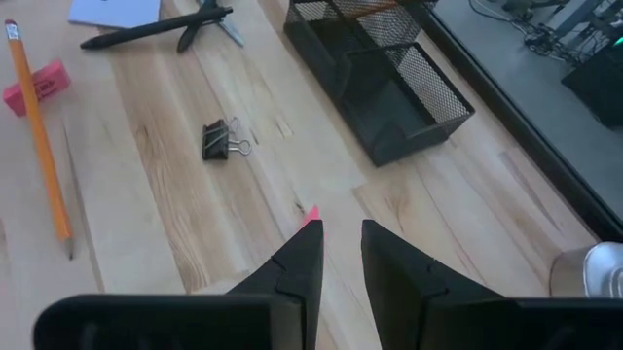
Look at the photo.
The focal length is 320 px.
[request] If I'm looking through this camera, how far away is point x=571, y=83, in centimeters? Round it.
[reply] 217 centimeters.
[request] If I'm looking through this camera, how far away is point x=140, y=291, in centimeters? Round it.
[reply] 20 centimeters.
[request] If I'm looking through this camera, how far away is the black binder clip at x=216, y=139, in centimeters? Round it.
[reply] 26 centimeters.
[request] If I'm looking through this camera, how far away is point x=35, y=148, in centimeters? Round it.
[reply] 23 centimeters.
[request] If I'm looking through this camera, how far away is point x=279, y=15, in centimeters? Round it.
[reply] 38 centimeters.
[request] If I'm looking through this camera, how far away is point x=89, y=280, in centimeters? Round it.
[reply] 20 centimeters.
